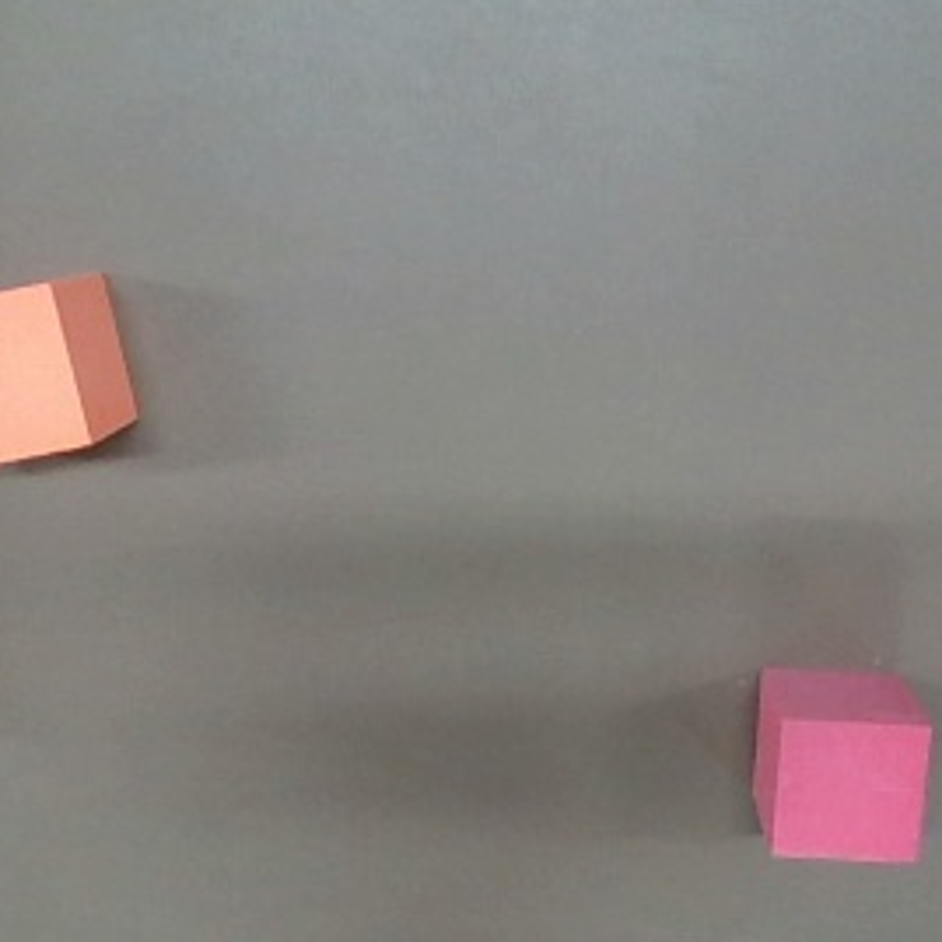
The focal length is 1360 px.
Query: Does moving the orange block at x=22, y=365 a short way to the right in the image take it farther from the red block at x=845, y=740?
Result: no
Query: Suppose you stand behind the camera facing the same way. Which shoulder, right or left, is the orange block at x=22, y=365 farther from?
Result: right
